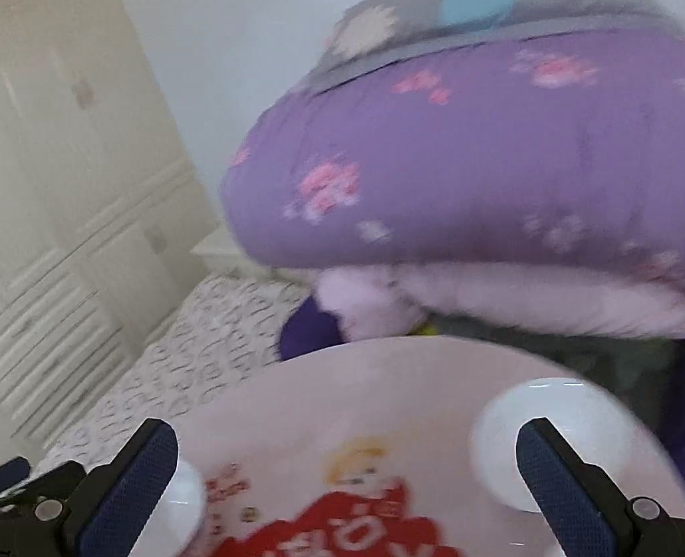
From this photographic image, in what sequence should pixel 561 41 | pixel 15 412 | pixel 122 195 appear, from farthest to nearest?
pixel 122 195, pixel 15 412, pixel 561 41

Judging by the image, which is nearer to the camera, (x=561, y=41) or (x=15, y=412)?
(x=561, y=41)

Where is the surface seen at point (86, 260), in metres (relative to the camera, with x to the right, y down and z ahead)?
(-1.088, -0.090, 1.499)

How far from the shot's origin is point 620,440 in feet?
0.72

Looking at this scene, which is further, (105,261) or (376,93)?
(105,261)

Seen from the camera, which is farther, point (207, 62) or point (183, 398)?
point (207, 62)

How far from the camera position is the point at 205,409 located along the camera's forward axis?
467 millimetres

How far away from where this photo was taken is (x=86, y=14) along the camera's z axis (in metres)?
1.33

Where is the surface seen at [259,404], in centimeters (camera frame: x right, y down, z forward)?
(-9.6, 14.3, 44.7)

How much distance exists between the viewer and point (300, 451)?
37.3 cm

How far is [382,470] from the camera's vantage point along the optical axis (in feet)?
1.08

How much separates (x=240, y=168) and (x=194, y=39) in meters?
1.06

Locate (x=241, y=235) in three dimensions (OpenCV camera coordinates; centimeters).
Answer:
(-19.6, -8.4, 78.1)

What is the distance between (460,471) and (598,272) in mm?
384

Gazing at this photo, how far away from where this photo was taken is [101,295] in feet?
5.08

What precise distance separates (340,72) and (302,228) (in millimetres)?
307

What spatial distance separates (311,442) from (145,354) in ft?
4.11

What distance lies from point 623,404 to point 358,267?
538 millimetres

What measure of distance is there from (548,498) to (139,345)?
1.89 m

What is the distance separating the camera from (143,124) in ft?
5.41

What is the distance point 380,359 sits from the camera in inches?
17.56

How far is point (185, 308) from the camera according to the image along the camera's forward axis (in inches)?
61.25

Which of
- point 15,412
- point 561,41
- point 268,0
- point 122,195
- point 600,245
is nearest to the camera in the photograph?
point 600,245
